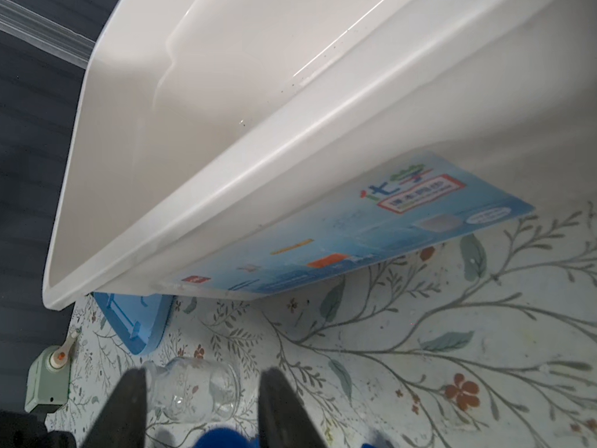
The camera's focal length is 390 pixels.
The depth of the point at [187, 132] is thirty-seven centimetres.
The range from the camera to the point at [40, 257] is seventy centimetres.
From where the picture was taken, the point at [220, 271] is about twenty-four centimetres away.
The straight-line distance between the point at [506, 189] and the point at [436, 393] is twelve centimetres.
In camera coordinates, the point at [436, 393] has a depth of twenty-four centimetres.
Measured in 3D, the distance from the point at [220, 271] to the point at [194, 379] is eighteen centimetres.
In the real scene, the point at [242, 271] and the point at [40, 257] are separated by sixty-six centimetres, point to point.
